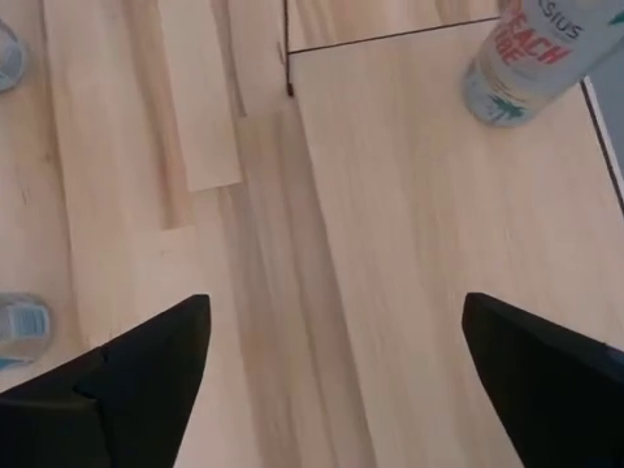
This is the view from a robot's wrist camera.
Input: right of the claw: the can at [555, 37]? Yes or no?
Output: yes
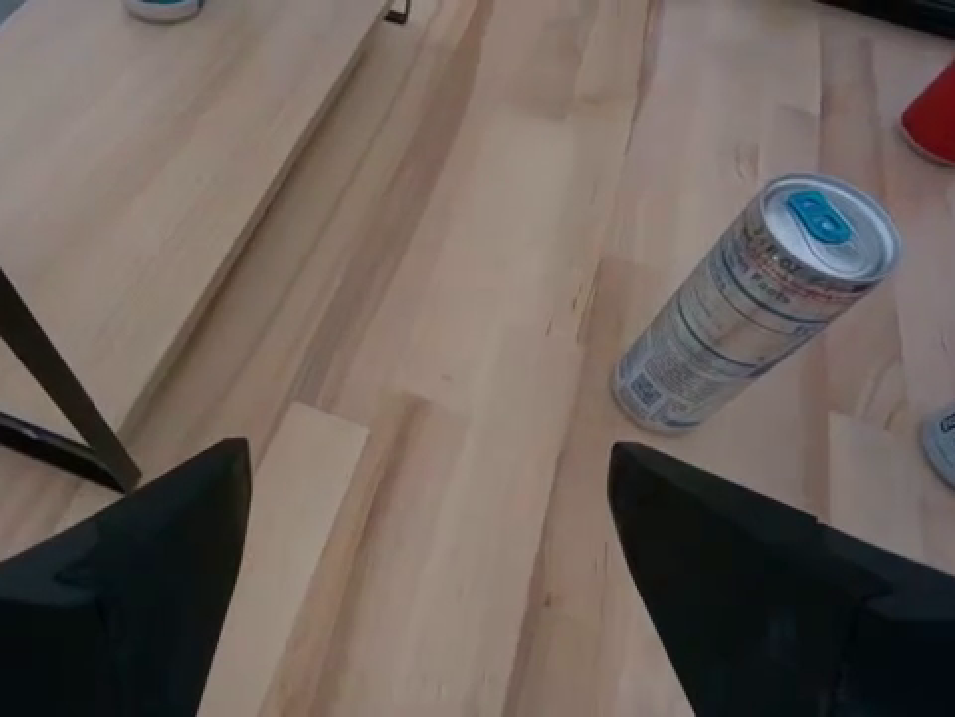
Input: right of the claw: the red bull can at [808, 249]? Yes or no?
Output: yes
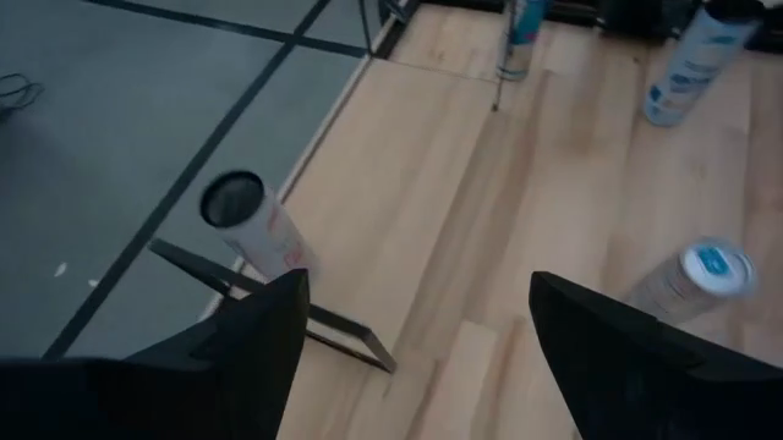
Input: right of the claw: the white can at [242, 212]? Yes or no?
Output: no
